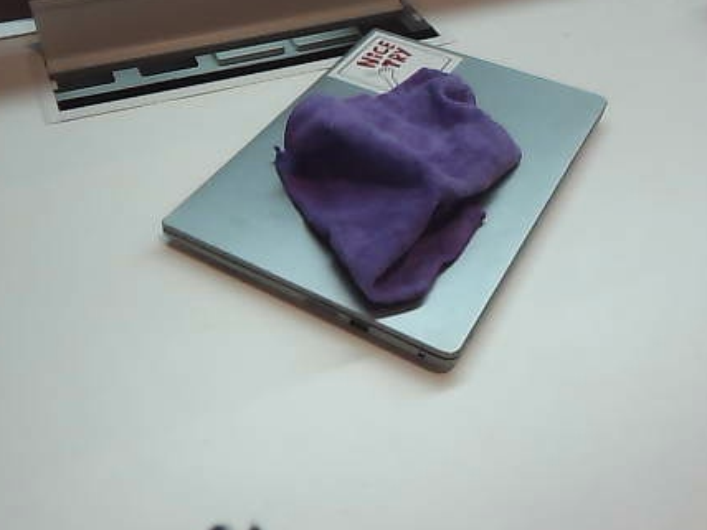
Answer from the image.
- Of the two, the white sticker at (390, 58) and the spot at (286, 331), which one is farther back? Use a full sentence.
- As for the white sticker at (390, 58) and the spot at (286, 331), the farther away is the white sticker at (390, 58).
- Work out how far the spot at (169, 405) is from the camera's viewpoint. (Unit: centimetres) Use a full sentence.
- From the lens, the spot at (169, 405) is about 44.3 cm away.
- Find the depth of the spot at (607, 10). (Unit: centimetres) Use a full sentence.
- The spot at (607, 10) lies at roughly 80.2 cm from the camera.
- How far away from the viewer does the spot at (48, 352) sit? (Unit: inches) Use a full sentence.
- Looking through the camera, the spot at (48, 352) is about 18.3 in away.
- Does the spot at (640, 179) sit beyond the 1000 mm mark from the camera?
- no
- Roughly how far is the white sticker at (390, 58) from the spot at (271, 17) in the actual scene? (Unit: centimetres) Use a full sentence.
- Measured point to point, the white sticker at (390, 58) and the spot at (271, 17) are 15.7 cm apart.
